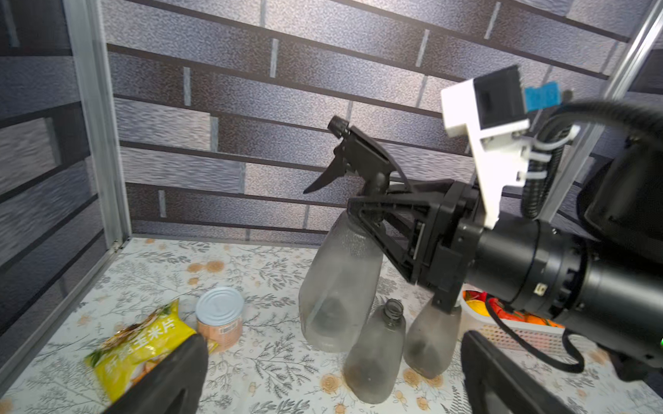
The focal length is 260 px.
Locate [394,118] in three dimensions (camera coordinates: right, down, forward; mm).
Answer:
(157, -209, 644)

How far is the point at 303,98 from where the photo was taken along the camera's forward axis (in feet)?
1.912

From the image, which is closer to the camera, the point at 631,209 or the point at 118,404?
the point at 118,404

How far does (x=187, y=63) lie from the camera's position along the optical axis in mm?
513

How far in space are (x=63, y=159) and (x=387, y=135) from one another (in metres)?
0.657

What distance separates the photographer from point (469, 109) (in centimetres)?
15.9

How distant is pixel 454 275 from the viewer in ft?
0.531

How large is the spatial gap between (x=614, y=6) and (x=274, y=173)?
905 millimetres

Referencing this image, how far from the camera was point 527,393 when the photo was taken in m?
0.065

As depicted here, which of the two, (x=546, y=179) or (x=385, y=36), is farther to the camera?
(x=385, y=36)

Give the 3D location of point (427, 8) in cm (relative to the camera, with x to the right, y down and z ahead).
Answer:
(20.7, -40.4, 54.7)

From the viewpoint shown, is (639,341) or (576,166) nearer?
(639,341)

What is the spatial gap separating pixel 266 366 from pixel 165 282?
0.865 feet

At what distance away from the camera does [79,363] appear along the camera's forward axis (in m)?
0.378

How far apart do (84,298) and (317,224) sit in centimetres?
49.3

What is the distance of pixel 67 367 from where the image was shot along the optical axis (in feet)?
1.219

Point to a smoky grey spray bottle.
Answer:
(341, 278)

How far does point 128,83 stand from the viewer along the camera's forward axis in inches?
20.10

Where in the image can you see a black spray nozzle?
(358, 157)
